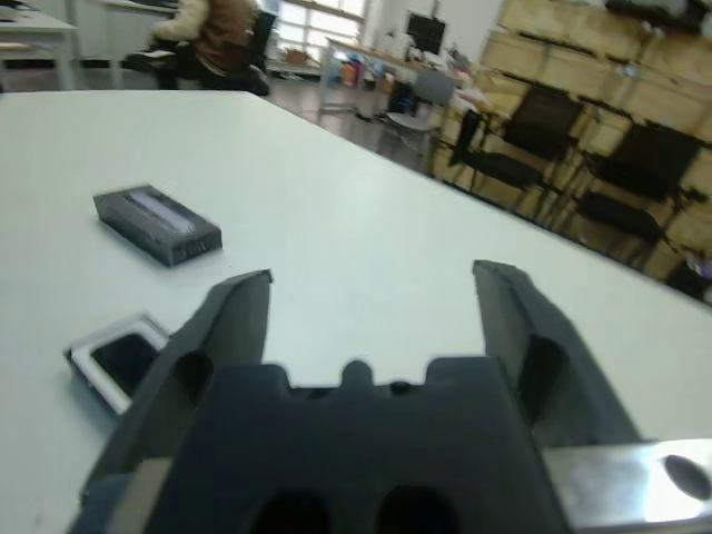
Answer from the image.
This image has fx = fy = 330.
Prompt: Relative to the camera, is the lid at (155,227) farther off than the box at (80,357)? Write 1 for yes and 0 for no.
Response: 1

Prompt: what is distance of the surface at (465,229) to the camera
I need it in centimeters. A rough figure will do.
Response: 51 centimeters

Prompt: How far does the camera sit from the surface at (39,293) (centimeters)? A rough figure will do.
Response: 24 centimeters

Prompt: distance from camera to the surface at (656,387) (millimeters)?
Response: 313 millimeters

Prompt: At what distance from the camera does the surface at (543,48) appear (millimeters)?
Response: 2404 millimeters

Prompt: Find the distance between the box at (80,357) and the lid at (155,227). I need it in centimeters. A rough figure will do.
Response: 14 centimeters

